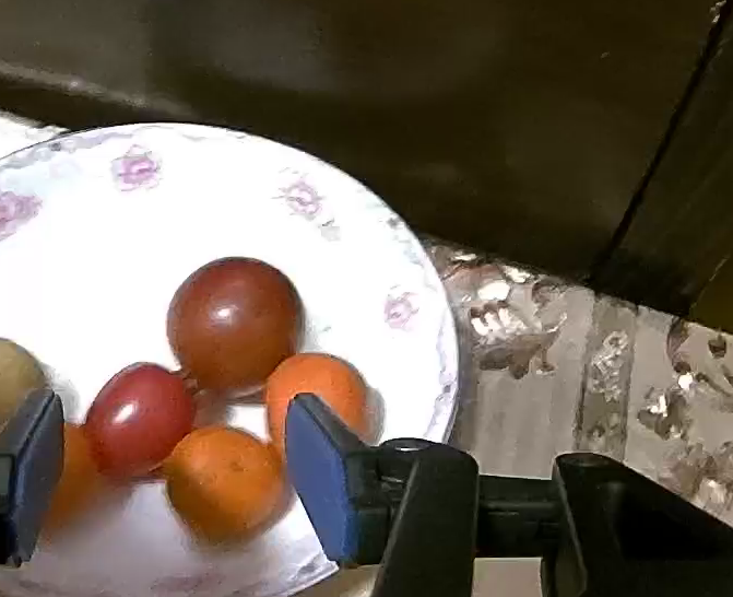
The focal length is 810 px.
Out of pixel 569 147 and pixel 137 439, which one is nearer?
pixel 137 439

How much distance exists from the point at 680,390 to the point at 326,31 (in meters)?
0.183

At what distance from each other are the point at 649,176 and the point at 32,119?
0.252 m

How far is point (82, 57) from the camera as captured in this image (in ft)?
0.964

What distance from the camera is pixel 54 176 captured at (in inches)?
10.52

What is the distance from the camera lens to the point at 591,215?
300 mm

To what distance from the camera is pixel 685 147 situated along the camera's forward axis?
0.877 feet

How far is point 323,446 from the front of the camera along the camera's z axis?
11.7cm

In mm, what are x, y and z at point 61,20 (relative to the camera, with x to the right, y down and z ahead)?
(-115, -107, 282)

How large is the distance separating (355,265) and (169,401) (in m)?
0.085

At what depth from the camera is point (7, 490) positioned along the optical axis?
0.093m

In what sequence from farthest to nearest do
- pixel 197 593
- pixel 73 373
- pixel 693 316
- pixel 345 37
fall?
1. pixel 693 316
2. pixel 345 37
3. pixel 73 373
4. pixel 197 593

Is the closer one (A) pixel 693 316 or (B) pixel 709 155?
(B) pixel 709 155

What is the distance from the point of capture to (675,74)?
9.84 inches

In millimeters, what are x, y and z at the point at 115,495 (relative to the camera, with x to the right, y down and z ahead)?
(-69, 57, 218)

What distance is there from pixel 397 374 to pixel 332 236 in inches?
2.29

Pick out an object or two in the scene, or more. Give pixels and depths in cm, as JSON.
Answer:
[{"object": "small red tomato", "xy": [138, 419], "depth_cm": 21.1}, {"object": "blurred orange fruit", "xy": [226, 481], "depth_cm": 20.4}, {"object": "big dark red tomato", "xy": [235, 324], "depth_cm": 22.5}]

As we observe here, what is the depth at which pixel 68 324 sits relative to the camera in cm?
25.1
